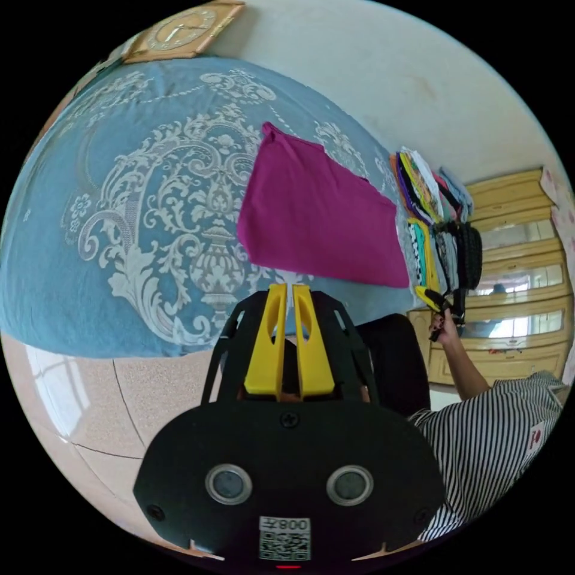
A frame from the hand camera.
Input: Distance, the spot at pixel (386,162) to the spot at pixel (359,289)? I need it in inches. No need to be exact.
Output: 57
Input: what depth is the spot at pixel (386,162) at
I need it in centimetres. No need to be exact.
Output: 114
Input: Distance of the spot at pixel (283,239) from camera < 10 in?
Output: no
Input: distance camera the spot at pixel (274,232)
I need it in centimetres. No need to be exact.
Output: 44
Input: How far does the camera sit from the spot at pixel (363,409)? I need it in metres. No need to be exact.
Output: 0.05
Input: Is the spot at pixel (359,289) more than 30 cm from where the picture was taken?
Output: yes
